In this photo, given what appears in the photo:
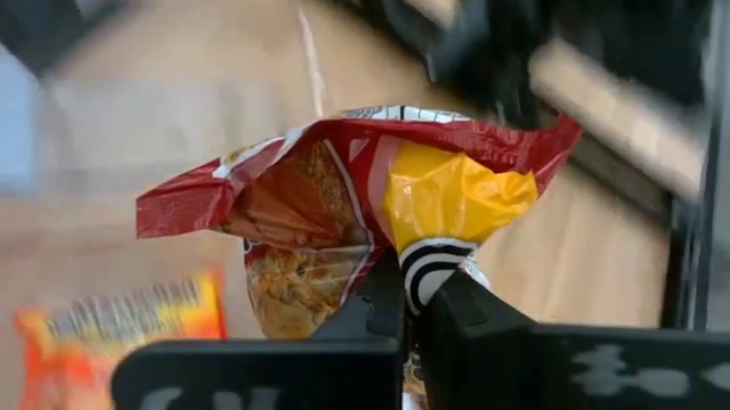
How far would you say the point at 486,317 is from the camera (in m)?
0.066

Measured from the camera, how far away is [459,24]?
0.475 metres

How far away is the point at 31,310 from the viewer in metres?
0.279

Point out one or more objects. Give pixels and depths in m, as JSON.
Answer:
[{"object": "red Maruchan packet", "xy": [341, 205], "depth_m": 0.109}]

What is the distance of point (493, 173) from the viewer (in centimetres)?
9.0

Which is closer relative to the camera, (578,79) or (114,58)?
(114,58)

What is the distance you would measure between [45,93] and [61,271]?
163 millimetres

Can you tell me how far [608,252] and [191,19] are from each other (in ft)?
1.852

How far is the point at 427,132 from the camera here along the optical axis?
9.3 cm

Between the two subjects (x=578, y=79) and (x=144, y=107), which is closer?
(x=144, y=107)

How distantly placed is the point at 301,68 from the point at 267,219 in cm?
33.9

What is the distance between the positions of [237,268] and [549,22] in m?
0.378

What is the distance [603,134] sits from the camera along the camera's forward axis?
510 mm

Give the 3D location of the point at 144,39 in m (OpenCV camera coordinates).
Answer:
(-0.225, -0.170, 0.372)

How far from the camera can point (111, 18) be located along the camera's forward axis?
14.43 inches

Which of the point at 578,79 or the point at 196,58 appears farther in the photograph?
the point at 578,79

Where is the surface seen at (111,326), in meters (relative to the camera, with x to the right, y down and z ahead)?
(-0.178, 0.084, 0.256)

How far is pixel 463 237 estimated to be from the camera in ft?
0.276
